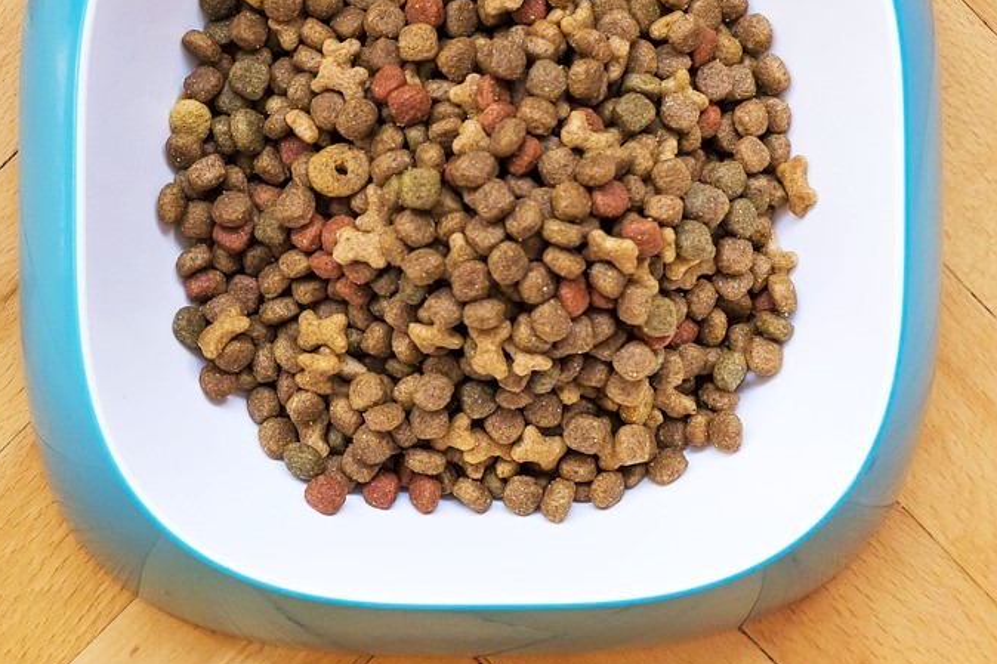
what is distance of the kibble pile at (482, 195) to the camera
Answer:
0.419 meters from the camera.
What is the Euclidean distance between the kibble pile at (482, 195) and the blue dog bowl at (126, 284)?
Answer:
Straight line: 0.093 meters.
